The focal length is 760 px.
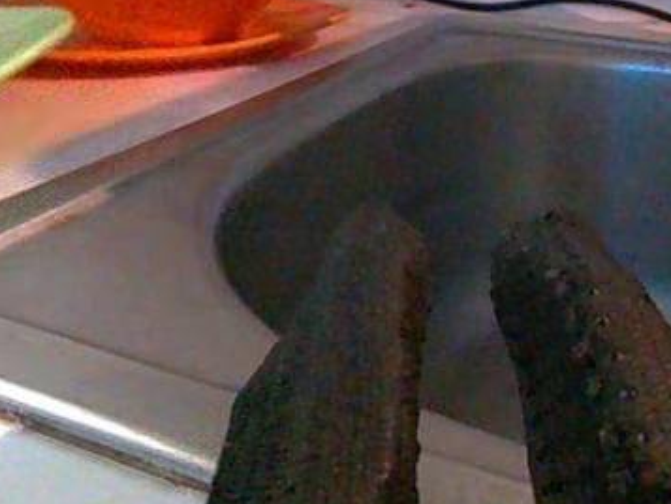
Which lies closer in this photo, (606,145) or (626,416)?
(626,416)

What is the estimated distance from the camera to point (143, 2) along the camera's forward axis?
1.241 ft

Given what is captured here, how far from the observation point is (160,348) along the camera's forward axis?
165 millimetres

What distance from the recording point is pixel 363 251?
88mm

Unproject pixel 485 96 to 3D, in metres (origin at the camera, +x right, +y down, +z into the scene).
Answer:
(0.088, -0.091, 0.431)

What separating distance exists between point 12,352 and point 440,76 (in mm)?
303

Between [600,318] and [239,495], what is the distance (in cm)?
3.7

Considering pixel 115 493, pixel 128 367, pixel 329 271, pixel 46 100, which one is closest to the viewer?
pixel 329 271

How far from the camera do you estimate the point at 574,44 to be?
1.486 ft

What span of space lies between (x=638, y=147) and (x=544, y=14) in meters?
0.136

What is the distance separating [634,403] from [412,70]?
359 mm

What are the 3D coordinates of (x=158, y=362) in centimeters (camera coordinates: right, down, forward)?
(-3.6, 2.2, 16.1)

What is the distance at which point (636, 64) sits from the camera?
0.430 meters

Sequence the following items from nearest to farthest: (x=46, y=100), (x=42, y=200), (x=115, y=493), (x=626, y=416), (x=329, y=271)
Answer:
1. (x=626, y=416)
2. (x=329, y=271)
3. (x=115, y=493)
4. (x=42, y=200)
5. (x=46, y=100)

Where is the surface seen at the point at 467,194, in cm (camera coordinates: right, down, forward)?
(7.7, -3.3, 43.7)

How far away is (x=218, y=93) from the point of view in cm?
35.4

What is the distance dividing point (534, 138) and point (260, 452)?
0.409m

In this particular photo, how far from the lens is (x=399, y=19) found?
50.5 cm

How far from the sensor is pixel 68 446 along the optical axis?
142mm

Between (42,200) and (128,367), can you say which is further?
(42,200)

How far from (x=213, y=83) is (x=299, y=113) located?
61 mm

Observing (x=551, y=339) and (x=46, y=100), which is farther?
(x=46, y=100)

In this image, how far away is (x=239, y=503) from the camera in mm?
64
